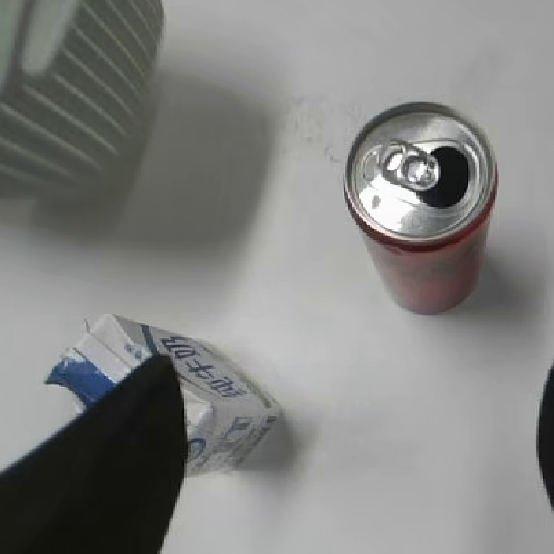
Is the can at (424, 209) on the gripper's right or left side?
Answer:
right
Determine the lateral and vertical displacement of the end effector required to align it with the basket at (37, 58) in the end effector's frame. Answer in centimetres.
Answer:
13.0 to the left, then 3.5 up
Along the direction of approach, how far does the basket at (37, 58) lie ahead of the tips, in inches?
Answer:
7.7
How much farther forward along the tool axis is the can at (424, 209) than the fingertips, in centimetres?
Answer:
12.3
